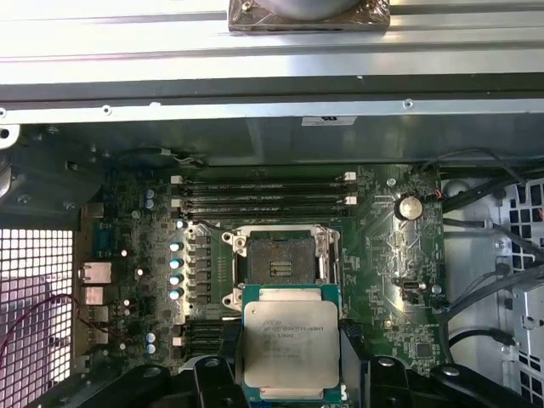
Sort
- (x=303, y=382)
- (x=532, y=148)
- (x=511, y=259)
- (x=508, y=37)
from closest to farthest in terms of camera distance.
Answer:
(x=303, y=382)
(x=532, y=148)
(x=511, y=259)
(x=508, y=37)

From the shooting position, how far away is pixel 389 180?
29.8 cm

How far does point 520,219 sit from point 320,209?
171 mm

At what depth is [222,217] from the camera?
0.978 feet

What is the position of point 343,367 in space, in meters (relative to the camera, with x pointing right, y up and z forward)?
(0.031, -0.067, 0.140)

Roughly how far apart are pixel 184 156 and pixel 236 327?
0.17m

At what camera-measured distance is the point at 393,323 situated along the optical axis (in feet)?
0.95

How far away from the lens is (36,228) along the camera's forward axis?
22.3 cm

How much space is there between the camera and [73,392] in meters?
0.25

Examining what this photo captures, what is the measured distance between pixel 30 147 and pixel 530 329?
312mm

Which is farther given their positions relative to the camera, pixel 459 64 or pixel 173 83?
pixel 459 64

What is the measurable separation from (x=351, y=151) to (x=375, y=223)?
71mm

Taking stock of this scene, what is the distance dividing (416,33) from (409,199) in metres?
0.17

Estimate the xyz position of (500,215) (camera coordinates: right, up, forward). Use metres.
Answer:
(0.214, -0.007, 0.310)

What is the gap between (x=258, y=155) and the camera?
272 millimetres

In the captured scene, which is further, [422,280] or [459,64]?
[459,64]

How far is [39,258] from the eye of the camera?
0.742ft

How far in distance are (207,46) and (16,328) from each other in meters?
0.28

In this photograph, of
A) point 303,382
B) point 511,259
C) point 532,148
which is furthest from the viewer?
point 511,259

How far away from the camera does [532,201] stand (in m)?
0.27

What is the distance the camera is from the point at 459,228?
0.31m

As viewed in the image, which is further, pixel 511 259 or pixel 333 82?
pixel 511 259

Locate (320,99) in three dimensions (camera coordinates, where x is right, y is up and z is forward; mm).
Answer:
(23, 49, 153)
